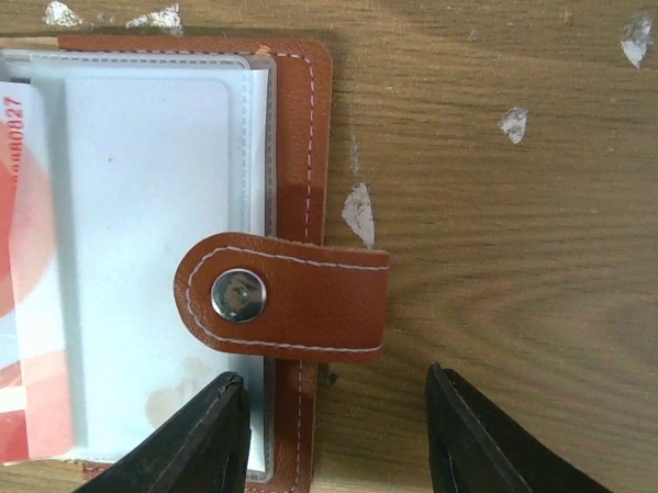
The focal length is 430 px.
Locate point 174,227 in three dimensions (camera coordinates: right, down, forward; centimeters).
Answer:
(-3.2, -0.4, 9.0)

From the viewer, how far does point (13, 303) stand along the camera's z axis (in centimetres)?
9.3

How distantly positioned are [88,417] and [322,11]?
0.10 metres

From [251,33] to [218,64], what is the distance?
13mm

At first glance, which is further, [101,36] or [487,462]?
[101,36]

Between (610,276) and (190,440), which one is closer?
(190,440)

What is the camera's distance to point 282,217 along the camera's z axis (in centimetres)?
8.8

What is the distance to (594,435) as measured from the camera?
0.305ft

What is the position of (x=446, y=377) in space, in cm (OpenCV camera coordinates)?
(2.4, 2.7, 8.7)

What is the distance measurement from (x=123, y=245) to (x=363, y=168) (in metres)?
0.05

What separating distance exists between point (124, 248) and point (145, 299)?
0.01m

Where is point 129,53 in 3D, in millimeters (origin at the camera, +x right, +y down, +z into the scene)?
(-41, -40, 89)

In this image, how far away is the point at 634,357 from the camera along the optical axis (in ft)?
0.29

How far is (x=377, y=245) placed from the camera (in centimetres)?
9.4

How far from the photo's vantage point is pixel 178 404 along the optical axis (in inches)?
3.84

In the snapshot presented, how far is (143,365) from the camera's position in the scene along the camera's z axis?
0.316ft

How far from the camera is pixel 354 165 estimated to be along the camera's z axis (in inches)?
3.63

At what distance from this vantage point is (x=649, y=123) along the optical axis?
8.3cm

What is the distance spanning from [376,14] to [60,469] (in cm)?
13.5
